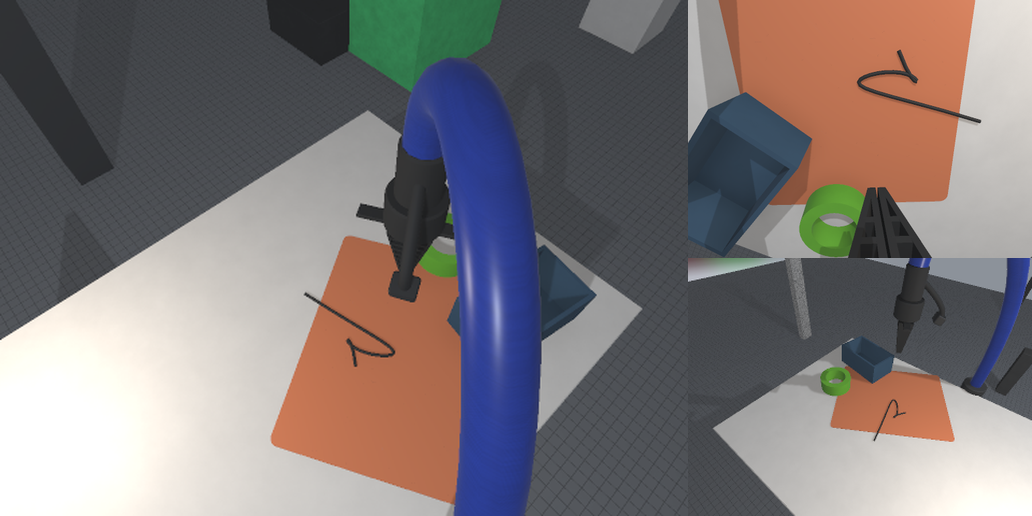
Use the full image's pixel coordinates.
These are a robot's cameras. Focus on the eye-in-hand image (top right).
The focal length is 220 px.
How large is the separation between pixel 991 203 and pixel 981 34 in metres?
0.289

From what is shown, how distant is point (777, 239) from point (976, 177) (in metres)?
0.386

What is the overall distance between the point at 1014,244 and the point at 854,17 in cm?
50.7

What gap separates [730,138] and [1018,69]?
439 millimetres

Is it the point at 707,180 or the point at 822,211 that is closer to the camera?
the point at 822,211

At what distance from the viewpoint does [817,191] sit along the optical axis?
383mm

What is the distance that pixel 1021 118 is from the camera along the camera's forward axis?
344 millimetres

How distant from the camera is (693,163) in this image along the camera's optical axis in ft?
1.020

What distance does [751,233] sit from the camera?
1.410 feet

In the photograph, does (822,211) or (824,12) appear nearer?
(824,12)

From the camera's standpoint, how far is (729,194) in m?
0.391

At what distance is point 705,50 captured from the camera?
1.007ft

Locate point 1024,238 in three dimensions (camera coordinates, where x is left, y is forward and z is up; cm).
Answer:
(-32.0, 43.5, -21.3)

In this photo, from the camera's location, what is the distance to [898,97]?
1.066 feet

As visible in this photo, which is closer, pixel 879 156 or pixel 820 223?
pixel 879 156

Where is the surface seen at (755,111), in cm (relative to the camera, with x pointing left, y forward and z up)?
(14.2, 30.6, 2.4)

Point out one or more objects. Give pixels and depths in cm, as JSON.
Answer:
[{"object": "bin", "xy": [738, 169], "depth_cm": 37.1}]

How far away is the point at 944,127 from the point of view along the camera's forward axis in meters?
0.348
